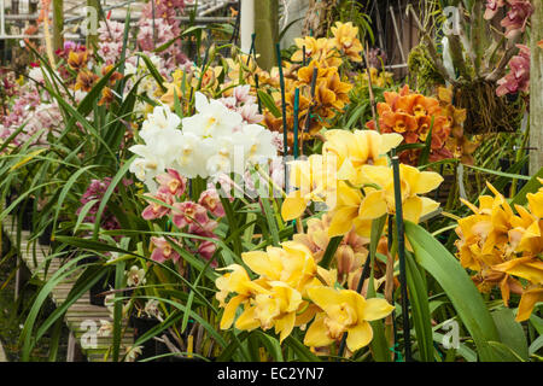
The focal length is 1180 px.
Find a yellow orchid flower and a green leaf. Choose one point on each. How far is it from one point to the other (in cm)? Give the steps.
Yellow orchid flower: at (381, 197), depth ≈ 143.7 cm
Green leaf: at (377, 325), depth ≈ 153.1 cm
Difference in the image plane ≈ 16.6 cm
Depth difference = 153.1 - 143.7 = 9.4 cm
Distance = √(difference in the image plane² + depth difference²) = √(16.6² + 9.4²) = 19.1 cm
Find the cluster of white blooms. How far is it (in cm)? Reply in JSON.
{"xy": [199, 142], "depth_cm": 190.8}
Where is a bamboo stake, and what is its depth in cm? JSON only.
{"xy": [402, 257], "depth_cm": 144.2}
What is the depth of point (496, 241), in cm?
147.6
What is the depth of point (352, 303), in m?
1.452
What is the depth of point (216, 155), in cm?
192.2
